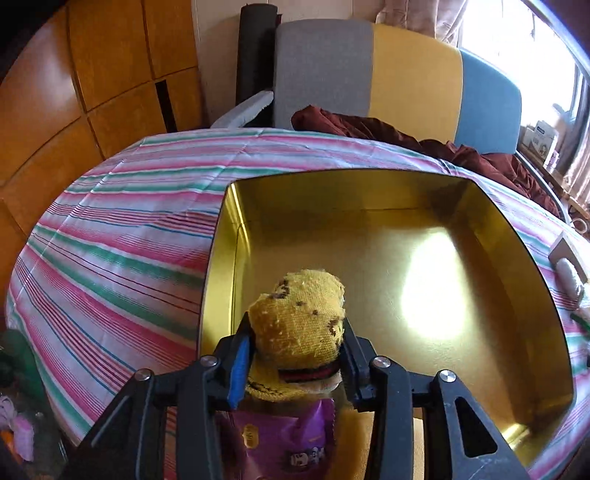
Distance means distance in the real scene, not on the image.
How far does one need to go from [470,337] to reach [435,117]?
87.1cm

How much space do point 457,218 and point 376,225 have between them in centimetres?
12.0

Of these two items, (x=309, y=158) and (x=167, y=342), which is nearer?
(x=167, y=342)

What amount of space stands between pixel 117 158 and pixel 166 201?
358 mm

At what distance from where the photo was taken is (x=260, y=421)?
3.74 inches

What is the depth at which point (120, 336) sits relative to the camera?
0.15 m

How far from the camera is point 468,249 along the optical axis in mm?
194

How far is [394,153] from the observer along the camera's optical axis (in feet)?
1.04

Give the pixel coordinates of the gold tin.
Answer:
(516,258)

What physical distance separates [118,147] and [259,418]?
0.91 m

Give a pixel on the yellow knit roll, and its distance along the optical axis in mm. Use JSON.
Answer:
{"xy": [298, 328], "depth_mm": 91}

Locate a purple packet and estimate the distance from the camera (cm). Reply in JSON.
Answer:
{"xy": [280, 435], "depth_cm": 8.7}

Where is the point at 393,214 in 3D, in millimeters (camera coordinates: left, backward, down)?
(-109, -226, -48)

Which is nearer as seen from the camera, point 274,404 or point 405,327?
point 274,404

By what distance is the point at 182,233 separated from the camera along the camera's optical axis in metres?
0.22

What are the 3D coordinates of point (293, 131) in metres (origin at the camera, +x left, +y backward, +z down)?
(-0.001, -0.371, -0.234)

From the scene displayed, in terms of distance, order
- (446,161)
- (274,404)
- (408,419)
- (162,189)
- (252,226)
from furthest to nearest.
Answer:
(446,161), (162,189), (252,226), (274,404), (408,419)

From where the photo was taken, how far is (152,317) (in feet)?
0.54

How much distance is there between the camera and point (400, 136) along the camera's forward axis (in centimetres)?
38.8

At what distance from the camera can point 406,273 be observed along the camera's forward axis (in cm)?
18.1
